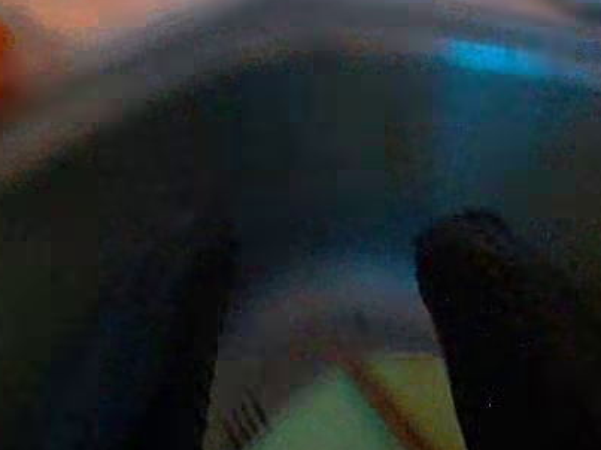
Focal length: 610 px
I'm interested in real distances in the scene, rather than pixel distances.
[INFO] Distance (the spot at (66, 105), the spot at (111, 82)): 29mm.
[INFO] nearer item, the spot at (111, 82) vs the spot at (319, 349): The spot at (111, 82).
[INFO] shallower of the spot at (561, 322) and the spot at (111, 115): The spot at (561, 322).
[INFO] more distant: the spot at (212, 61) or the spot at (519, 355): The spot at (212, 61).
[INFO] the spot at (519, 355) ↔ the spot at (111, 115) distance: 188mm.
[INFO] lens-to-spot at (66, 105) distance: 214mm.
